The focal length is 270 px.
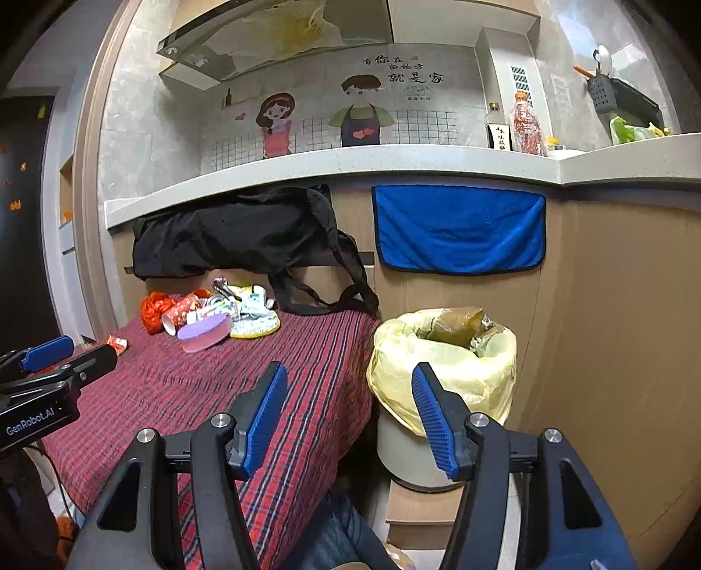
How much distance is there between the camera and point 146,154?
2.560 feet

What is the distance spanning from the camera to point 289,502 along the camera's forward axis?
7.03 inches

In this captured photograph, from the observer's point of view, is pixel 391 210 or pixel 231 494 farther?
pixel 391 210

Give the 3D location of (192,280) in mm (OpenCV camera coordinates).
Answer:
(-430, -47, 658)

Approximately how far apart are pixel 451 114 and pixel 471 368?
3.353ft

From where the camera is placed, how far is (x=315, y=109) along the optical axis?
0.958 meters

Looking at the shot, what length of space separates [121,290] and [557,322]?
1357 mm

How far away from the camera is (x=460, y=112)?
84.1cm

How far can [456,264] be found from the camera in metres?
0.495

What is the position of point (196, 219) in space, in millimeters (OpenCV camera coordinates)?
(-383, -196, 580)

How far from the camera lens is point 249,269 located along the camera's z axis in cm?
58.9

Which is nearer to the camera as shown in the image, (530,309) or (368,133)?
(530,309)

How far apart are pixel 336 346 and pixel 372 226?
0.804ft

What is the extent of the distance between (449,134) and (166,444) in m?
1.176

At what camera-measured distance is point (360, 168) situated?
46.7cm

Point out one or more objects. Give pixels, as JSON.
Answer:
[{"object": "bin", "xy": [442, 372]}]

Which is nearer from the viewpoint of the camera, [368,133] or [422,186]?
[422,186]

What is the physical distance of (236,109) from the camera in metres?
1.012
